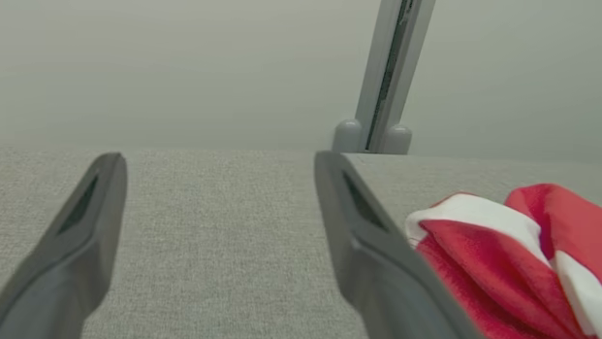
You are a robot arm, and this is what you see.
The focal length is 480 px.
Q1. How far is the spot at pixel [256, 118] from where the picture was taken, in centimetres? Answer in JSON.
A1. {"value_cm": 73.0}

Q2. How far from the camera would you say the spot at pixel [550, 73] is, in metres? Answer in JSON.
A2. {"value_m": 0.748}

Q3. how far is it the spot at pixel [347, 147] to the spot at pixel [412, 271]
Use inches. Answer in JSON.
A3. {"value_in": 27.5}

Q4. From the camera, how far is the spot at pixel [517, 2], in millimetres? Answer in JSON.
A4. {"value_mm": 679}

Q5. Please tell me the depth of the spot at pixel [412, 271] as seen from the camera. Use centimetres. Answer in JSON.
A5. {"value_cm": 7.8}

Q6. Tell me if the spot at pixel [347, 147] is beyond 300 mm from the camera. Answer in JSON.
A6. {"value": true}

